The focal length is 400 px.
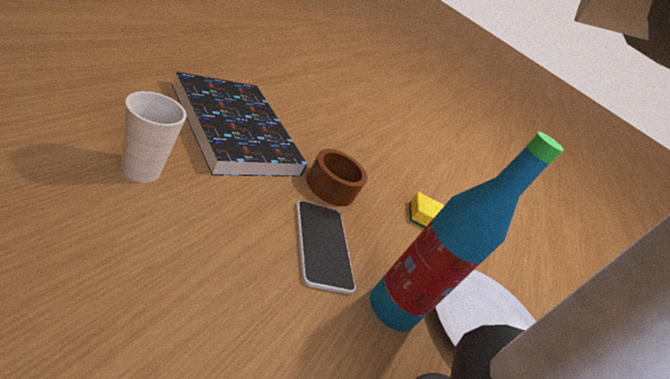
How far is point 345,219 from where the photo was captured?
0.67 metres

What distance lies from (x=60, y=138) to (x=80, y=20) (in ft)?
1.17

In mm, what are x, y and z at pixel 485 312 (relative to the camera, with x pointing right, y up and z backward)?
(243, -199, -652)

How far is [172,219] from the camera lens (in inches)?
19.79

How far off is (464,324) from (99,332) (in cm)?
47.7

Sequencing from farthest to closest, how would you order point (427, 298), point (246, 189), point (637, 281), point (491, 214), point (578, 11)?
point (246, 189) → point (427, 298) → point (491, 214) → point (637, 281) → point (578, 11)

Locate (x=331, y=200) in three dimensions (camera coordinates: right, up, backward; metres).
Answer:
(-0.006, -0.018, -0.676)

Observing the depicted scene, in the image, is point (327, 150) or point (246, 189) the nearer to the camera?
point (246, 189)

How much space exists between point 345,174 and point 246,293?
13.02 inches

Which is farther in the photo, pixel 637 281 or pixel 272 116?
pixel 272 116

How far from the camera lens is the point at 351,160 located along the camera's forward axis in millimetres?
725

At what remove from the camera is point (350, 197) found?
683 millimetres

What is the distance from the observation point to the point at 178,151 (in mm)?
601

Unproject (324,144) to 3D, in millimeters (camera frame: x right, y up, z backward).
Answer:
(-22, 93, -824)

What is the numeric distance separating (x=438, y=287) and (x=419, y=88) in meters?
1.11

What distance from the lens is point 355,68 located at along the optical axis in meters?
1.28

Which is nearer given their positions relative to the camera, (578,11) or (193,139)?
(578,11)

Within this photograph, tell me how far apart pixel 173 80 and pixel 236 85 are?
0.11 meters

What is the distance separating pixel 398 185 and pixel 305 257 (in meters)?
0.35

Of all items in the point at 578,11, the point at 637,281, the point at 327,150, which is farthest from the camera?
the point at 327,150

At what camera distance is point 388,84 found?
4.317ft

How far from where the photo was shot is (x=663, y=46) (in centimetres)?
19.7

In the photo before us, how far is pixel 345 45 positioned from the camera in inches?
56.03
